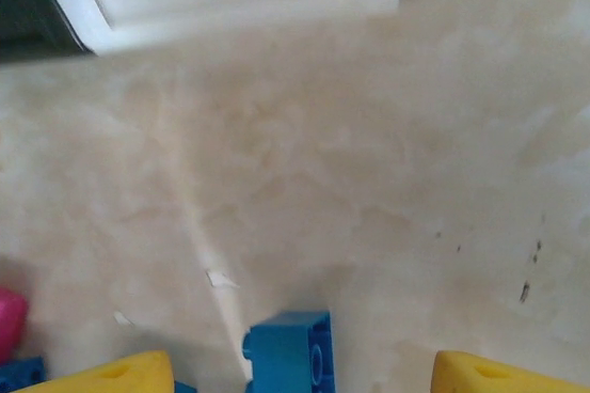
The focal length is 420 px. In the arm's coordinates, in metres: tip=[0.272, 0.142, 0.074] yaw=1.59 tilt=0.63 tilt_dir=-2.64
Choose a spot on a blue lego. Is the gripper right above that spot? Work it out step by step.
Blue lego: at (289, 348)
Going straight down, the gripper lands at: (358, 325)
Gap right in the picture ~ -0.015 m
Gap up in the picture ~ -0.003 m
Picture right, in the arm's axes = (cos(yaw), sin(yaw)) = (cos(1.59), sin(1.59)) = (-0.019, 1.000)
Picture up, in the arm's axes = (-sin(yaw), cos(yaw)) = (-1.000, -0.019)
Move = gap right * picture right + gap up * picture up = -0.015 * (-0.019, 1.000) + (-0.003) * (-1.000, -0.019) = (0.003, -0.015) m
Target = tip + move = (0.272, 0.142) + (0.003, -0.015) = (0.275, 0.127) m
Distance to move = sqrt(0.003**2 + (-0.015)**2) = 0.015 m
Lined up (within 0.02 m)? 0.015 < 0.02, so yes
